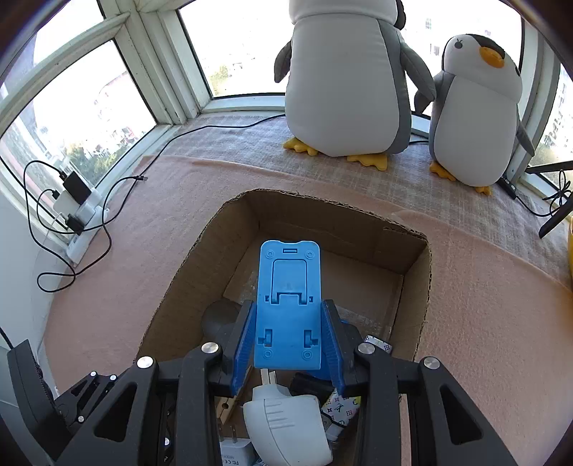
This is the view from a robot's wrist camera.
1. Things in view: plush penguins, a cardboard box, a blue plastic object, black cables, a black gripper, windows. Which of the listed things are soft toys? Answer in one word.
Penguins
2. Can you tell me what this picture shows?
A black gripper holds a flat blue plastic object over an open cardboard box of assorted items, with plush penguins and black cables near the windows behind it.
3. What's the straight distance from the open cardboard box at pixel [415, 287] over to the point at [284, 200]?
approximately 12.4 cm
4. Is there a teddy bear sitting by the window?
No, there is no teddy bear by the window.
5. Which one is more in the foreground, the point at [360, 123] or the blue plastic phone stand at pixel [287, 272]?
the blue plastic phone stand at pixel [287, 272]
